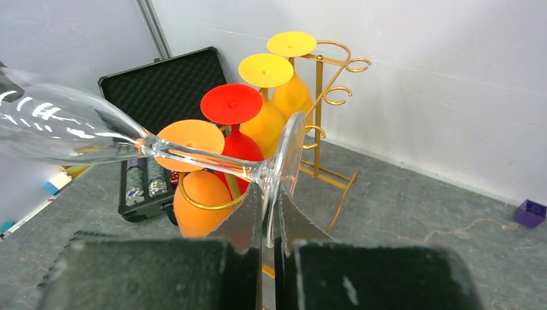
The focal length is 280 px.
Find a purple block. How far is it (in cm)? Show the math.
Pixel: (530, 212)
Edges: (526, 225), (535, 202)
Size in pixels = sqrt((535 - 526)**2 + (225 - 202)**2) = 25 px
Physical size ~ 4.7 cm
Distance from the camera = focal length * physical size / size in pixels = 280 * 4.7 / 25 = 52.6 cm
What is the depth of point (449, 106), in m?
0.549
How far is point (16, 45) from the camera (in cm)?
62.2
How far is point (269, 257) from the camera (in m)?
0.078
